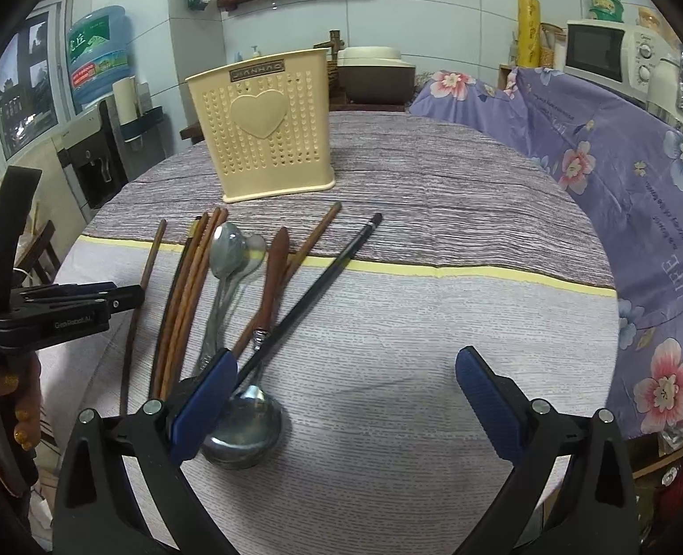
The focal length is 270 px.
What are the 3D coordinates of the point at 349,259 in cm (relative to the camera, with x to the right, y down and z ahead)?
(0.6, -1.4, 20.8)

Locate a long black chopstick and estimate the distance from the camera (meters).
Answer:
(327,278), 0.189 meters

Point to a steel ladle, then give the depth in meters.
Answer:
(243, 433), 0.107 meters

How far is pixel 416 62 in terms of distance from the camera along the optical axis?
892 mm

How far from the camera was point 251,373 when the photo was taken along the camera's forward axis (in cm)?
14.5

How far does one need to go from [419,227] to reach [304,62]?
0.187 meters

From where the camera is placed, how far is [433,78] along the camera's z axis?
0.638 m

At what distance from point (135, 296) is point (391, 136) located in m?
0.438

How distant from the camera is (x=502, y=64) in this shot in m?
0.797

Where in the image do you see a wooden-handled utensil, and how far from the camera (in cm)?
(274, 270), 18.7 cm

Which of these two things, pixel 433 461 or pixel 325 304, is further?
pixel 325 304

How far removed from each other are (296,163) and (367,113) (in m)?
0.406

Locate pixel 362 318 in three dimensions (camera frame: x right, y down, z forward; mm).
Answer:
(13, 26, 170)

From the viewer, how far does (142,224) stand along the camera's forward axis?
0.288 m

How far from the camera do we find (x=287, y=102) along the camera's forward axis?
0.709ft

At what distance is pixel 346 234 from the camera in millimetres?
233

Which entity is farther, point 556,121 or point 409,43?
point 409,43

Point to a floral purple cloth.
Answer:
(610, 185)

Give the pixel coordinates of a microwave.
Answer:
(597,49)

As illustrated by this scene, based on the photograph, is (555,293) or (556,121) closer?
(555,293)

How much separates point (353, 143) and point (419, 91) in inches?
19.64

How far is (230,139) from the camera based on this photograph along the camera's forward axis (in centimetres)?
23.8

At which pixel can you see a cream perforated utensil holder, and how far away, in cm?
[266,129], 23.4 cm
